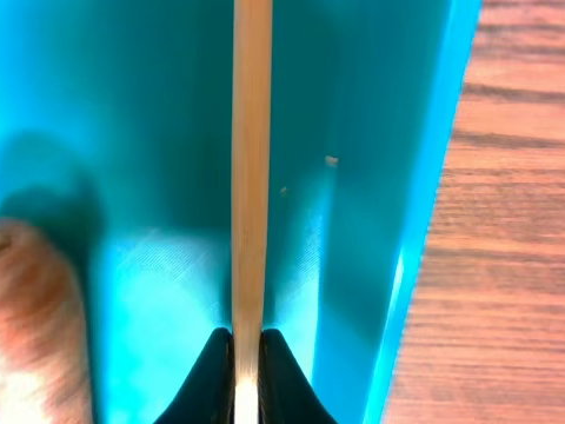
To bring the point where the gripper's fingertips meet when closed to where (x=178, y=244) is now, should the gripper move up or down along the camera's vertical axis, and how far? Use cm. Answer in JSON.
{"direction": "up", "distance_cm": 2.7}

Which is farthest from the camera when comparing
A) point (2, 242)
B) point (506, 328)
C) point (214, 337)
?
point (506, 328)

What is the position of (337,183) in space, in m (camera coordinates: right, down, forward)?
(0.011, -0.006, 0.083)

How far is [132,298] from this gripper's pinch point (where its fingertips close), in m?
0.03

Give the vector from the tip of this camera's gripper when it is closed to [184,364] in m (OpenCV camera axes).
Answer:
(-0.019, 0.010, 0.013)

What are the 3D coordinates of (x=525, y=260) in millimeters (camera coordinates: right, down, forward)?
(59, 12, 100)

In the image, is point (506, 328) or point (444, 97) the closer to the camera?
point (444, 97)

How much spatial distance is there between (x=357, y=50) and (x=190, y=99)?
0.108 ft

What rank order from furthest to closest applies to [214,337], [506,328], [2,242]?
1. [506,328]
2. [214,337]
3. [2,242]

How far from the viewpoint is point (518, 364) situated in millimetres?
116

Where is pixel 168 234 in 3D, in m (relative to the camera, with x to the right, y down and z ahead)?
(-0.027, 0.005, 0.088)

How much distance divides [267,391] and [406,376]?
0.06 m

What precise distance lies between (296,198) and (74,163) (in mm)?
48

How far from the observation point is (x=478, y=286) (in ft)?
0.34

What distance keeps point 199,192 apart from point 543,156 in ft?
0.24

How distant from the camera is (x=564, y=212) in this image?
0.307 feet

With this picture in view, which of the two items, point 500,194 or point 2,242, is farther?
point 500,194

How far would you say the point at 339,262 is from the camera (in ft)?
0.29

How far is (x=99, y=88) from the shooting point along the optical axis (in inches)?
2.81

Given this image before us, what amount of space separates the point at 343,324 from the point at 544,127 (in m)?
0.06

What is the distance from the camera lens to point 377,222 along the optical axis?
0.260ft

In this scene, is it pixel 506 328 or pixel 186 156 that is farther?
pixel 506 328

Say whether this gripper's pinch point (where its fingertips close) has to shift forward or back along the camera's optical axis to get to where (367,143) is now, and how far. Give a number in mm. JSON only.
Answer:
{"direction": "back", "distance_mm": 18}

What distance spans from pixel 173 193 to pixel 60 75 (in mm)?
32

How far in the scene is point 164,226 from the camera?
0.09 metres

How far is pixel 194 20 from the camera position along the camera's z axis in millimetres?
68

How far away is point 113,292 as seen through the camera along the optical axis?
0.09 m
